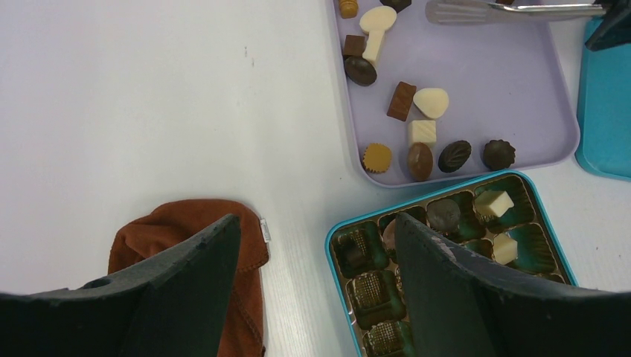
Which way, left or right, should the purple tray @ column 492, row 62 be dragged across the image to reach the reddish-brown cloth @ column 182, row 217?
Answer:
Left
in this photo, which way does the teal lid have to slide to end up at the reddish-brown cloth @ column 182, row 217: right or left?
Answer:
Left
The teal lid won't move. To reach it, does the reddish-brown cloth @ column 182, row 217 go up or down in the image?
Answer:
Up
